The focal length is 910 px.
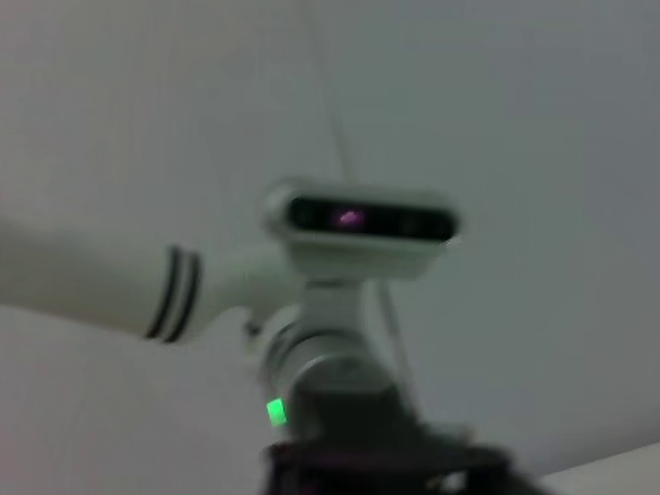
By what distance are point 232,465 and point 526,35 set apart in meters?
0.468

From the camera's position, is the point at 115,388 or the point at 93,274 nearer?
the point at 93,274

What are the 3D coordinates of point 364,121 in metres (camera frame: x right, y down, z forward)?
(0.030, -0.112, 0.815)

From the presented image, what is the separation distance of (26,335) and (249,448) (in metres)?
0.206

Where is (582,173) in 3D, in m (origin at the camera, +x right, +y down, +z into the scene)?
(0.236, -0.070, 0.845)

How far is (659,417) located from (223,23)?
53.9 cm

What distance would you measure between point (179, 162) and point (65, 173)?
3.57 inches

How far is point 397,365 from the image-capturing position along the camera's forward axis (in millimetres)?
821

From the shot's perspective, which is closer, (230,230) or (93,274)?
(93,274)

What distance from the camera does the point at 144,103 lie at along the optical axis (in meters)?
0.787

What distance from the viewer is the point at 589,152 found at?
0.846 m

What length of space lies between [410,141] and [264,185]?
0.137 meters

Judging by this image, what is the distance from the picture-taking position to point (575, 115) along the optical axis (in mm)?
844

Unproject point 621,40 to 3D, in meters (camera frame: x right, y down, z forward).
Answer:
(0.274, -0.195, 0.852)

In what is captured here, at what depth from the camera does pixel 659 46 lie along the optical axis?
857 mm

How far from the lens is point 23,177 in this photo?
2.537ft

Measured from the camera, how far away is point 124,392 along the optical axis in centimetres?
78.5

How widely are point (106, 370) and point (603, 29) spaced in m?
0.541

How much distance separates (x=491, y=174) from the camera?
0.832m

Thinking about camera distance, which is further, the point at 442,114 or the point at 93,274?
the point at 442,114

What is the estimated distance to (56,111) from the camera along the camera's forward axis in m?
0.777
